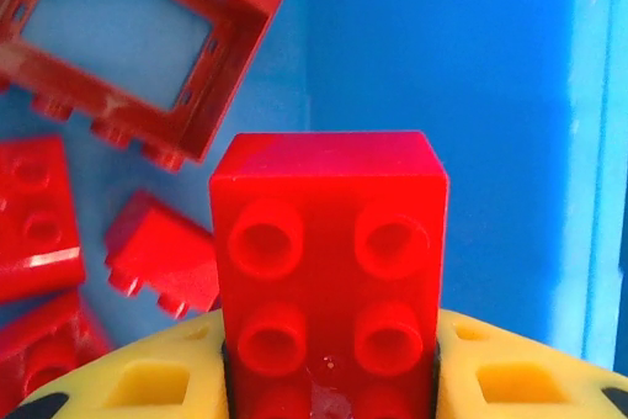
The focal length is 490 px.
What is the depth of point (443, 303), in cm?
12.5
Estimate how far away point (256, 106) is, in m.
0.176
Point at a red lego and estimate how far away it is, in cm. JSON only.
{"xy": [330, 218], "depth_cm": 6.4}
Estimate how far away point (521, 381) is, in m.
0.065
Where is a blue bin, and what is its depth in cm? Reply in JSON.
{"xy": [464, 5], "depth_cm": 11.4}
